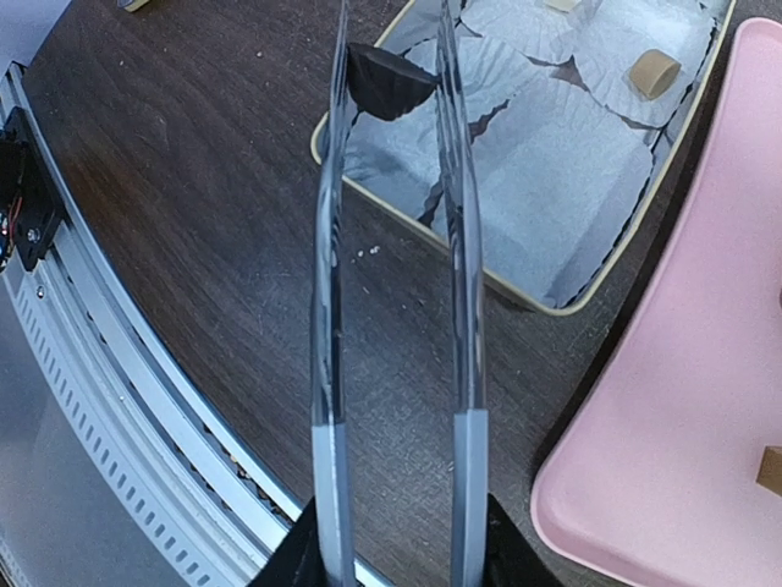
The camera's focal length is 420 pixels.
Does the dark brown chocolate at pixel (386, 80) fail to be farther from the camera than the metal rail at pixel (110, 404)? yes
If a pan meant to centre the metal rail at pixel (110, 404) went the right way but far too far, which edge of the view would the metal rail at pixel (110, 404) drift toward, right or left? right
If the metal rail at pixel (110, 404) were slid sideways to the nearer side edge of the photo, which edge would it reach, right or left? left
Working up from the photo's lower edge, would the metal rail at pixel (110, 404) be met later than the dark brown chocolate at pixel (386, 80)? no
